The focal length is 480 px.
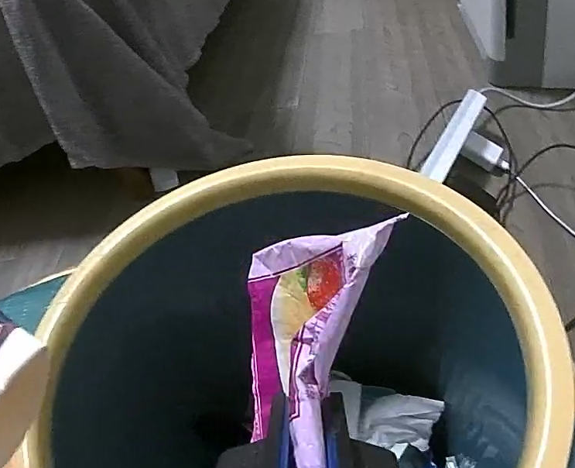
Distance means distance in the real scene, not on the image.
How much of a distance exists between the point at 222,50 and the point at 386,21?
37.6 cm

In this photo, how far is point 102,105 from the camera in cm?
57.3

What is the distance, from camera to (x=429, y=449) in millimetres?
332

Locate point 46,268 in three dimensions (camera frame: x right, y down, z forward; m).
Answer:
(-0.377, 0.044, 0.678)

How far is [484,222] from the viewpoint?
21.1cm

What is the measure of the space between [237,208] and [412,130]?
0.490 m

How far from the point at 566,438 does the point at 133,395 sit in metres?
0.238

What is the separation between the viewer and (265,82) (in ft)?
2.916

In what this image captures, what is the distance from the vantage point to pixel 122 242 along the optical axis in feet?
0.854

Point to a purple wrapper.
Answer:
[306, 316]

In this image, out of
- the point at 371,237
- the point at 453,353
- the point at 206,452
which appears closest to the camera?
the point at 371,237

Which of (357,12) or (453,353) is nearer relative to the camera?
(453,353)

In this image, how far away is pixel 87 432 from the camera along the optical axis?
223mm

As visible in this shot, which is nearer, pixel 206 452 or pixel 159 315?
pixel 159 315

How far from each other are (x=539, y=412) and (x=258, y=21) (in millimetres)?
1163

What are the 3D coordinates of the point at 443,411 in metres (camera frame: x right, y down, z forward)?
(0.115, 0.129, 0.321)

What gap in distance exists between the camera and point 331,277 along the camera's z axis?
120 mm

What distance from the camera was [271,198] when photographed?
27.4 cm
